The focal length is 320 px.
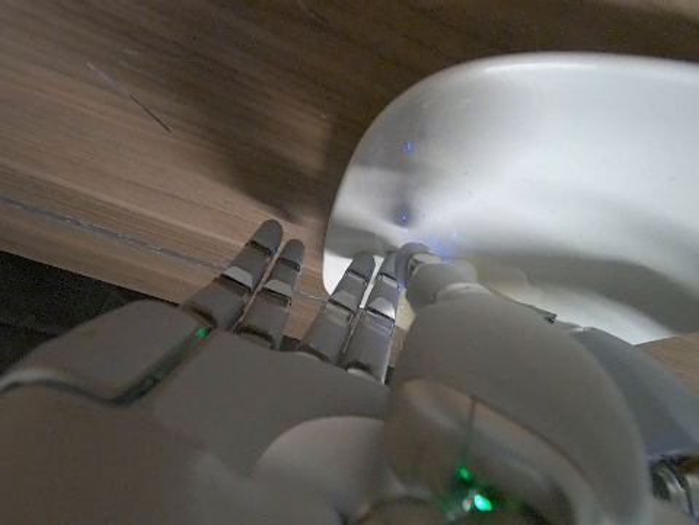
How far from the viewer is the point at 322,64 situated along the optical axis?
0.347 feet

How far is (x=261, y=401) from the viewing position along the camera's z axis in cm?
6.0

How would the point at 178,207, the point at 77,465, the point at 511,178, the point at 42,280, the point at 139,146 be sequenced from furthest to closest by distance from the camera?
the point at 42,280 → the point at 178,207 → the point at 139,146 → the point at 511,178 → the point at 77,465

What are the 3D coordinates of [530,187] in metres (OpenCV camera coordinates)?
(0.061, -0.023, 0.114)

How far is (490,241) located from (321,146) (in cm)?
8.1

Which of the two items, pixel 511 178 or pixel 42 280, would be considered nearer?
pixel 511 178

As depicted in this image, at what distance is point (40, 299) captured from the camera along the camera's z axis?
497 mm

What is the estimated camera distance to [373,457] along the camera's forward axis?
0.056 meters

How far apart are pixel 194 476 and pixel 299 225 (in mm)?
163

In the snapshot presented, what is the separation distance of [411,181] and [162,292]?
1.549ft

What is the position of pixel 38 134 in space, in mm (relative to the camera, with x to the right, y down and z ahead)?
(-180, -68, 179)

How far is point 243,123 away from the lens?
13.6 centimetres

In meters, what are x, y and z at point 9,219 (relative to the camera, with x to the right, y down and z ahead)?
(-0.379, -0.044, 0.341)

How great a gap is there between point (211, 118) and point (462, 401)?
13.9 cm

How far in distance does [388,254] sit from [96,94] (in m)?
0.147

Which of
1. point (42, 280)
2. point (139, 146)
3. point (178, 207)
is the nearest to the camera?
point (139, 146)

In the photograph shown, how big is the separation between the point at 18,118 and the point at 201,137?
4.56 inches

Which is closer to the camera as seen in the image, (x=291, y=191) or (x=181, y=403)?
(x=181, y=403)

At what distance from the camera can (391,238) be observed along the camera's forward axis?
0.147 metres

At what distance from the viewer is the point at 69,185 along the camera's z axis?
23.1 centimetres

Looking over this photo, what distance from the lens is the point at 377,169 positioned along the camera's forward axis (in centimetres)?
11.8

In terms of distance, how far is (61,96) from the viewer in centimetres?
14.6

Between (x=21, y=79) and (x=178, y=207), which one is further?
(x=178, y=207)
